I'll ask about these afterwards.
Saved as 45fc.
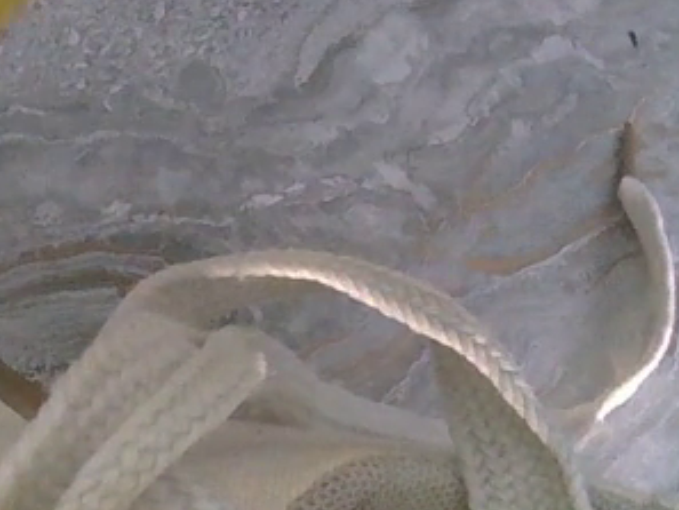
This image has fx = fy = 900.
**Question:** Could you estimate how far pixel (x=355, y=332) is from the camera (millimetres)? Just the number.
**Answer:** 199

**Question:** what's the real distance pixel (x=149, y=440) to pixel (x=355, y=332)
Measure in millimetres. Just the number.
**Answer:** 124

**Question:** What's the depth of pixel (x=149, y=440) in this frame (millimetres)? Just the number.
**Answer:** 77

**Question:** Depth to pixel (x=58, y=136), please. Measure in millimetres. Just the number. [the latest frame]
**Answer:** 207

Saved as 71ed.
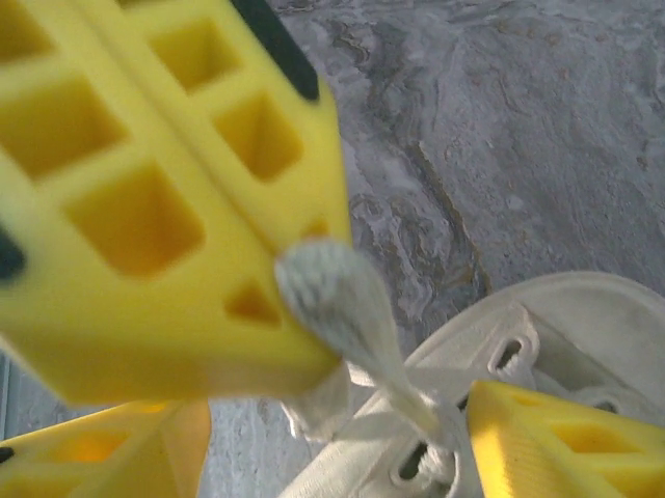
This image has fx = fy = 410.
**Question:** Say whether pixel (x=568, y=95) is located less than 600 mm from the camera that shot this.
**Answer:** yep

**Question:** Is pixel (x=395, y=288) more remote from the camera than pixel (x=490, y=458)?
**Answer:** yep

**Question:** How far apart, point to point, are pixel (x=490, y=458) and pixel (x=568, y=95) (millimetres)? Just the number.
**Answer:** 300

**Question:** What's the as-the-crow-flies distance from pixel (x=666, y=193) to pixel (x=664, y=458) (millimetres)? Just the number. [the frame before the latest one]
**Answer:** 68

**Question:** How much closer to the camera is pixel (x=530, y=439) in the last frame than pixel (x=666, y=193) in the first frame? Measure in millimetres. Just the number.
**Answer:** 167

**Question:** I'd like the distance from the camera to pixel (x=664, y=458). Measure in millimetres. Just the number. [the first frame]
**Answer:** 199

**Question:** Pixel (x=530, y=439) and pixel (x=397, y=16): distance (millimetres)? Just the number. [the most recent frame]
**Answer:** 421

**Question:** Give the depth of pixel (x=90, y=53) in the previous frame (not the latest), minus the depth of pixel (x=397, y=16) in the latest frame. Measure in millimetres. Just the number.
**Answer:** -176

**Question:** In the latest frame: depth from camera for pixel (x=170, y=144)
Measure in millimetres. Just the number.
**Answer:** 45

